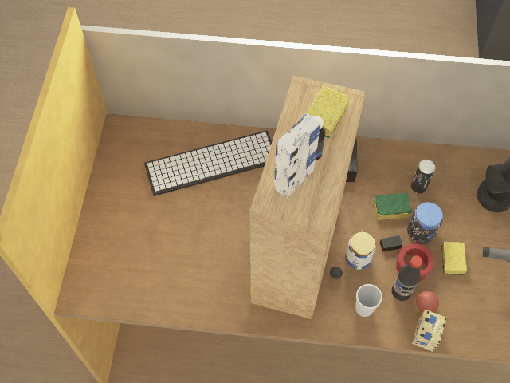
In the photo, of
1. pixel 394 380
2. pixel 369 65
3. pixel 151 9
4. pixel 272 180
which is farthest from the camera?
pixel 151 9

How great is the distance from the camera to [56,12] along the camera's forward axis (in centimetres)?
383.4

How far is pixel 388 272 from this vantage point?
2149 millimetres

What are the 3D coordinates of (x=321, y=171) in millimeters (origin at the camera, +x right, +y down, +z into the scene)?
(156, -46, 1632)

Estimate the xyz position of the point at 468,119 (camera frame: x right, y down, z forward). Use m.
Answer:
(0.698, -0.236, 2.279)

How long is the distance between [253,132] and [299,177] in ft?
2.789

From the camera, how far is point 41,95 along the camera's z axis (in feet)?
6.087

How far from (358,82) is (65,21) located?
898mm

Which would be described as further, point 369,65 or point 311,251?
point 369,65

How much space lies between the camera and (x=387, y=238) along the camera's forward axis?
2174 mm

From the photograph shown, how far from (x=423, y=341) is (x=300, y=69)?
0.891 m

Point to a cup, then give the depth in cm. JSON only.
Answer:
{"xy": [368, 299], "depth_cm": 208.5}

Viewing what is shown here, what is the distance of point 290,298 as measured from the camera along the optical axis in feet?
6.476

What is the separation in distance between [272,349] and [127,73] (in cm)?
132.1

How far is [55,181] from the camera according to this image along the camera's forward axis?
1.985 metres

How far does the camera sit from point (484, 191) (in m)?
2.249

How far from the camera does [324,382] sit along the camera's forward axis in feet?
9.317

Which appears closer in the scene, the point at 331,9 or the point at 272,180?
the point at 272,180
